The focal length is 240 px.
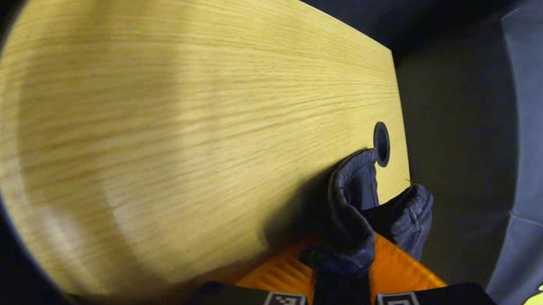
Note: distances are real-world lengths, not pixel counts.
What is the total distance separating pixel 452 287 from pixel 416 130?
1.298 feet

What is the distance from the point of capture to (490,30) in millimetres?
198

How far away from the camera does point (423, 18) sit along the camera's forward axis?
28.8cm

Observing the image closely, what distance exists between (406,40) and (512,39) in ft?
0.661

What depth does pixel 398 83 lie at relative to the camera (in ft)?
1.262

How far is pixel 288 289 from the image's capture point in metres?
0.085

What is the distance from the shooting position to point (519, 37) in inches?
6.40

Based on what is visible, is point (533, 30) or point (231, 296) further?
point (533, 30)

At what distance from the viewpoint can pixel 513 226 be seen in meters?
0.237

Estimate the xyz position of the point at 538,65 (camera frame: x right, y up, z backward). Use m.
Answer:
(0.386, 0.152, -0.153)

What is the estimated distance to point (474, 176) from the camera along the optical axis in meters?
0.291

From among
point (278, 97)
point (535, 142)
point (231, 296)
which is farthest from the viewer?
point (535, 142)

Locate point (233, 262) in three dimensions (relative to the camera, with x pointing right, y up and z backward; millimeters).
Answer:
(-25, -65, -113)

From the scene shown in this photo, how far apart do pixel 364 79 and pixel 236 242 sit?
0.815 feet

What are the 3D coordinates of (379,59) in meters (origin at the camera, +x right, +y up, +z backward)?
(0.164, 0.170, -0.319)

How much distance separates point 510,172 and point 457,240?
201 millimetres

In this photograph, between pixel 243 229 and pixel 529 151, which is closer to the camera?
pixel 243 229

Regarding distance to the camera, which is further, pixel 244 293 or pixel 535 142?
pixel 535 142

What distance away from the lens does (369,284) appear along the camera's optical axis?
3.09 inches

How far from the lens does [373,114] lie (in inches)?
10.77

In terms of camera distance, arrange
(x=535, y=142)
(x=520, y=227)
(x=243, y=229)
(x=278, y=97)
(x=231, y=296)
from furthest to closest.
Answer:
(x=520, y=227)
(x=535, y=142)
(x=278, y=97)
(x=243, y=229)
(x=231, y=296)

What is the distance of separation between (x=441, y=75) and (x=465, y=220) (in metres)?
0.319

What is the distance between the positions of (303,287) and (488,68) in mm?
404
